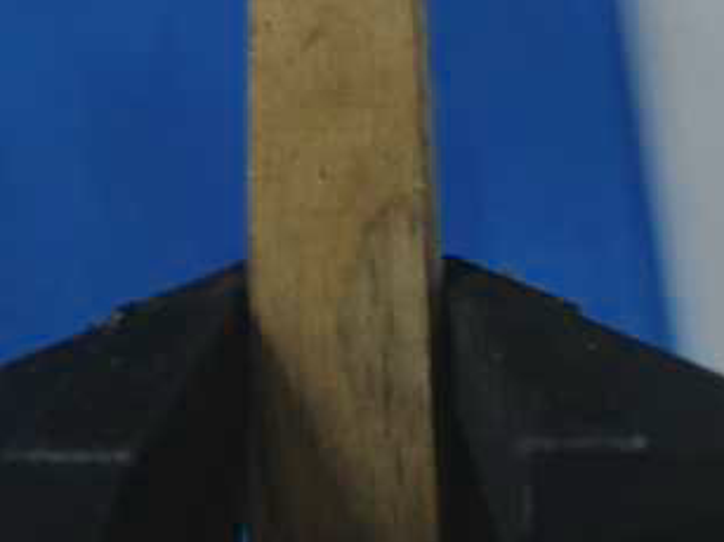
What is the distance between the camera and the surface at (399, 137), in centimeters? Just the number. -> 13.1
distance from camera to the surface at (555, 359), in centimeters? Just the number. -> 10.4
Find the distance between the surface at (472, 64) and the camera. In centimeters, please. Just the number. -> 30.0
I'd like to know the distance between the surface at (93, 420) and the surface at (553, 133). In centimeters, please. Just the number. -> 21.5
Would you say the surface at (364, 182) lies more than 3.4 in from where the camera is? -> yep
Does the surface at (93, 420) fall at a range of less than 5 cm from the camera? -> nope
